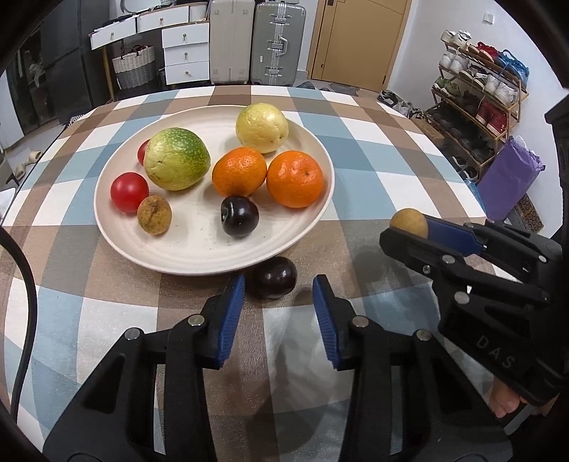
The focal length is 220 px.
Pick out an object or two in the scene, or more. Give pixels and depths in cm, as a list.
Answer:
- dark plum (272, 277): 12.7 cm
- plate (117, 227): 14.3 cm

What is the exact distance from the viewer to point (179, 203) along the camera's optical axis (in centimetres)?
17.6

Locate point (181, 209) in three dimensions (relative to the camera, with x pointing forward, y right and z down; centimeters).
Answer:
(17.2, -8.2, -1.2)

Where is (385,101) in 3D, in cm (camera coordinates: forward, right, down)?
(186.4, 114.4, -130.3)

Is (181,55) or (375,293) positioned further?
(181,55)

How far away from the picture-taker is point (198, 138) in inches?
6.46

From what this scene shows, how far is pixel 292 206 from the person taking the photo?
0.170 meters

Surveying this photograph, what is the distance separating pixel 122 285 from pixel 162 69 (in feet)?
6.727

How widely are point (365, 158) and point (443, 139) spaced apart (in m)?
1.582

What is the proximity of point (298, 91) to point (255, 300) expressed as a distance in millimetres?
393

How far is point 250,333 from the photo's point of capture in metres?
0.125

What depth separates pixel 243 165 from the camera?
15.4 centimetres

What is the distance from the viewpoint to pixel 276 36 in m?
1.183

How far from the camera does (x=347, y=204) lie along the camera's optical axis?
7.89 inches

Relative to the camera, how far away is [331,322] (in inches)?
3.19

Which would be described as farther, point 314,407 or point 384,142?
point 384,142

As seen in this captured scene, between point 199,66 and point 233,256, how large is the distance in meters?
1.856

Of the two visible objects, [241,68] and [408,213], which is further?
[241,68]
